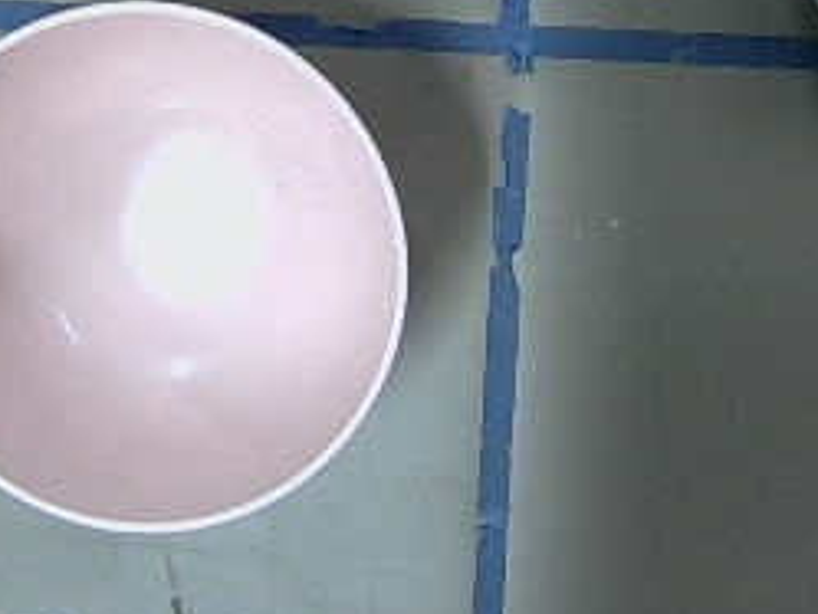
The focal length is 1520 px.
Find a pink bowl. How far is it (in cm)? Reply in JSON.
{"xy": [149, 247], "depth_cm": 48.1}
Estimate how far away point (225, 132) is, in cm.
47.7
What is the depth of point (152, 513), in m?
0.43
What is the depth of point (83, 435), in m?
0.45
